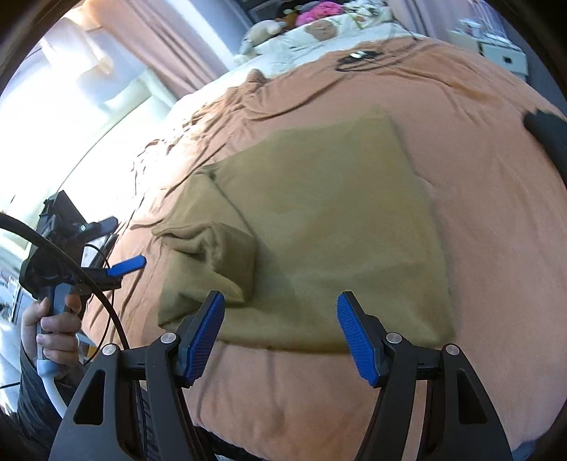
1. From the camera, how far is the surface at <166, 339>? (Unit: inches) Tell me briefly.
It's about 2.8 in away.
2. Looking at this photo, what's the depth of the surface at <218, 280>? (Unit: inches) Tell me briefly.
About 9.3 in from the camera.
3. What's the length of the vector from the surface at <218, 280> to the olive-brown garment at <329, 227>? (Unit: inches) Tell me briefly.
Estimated: 5.2 in.
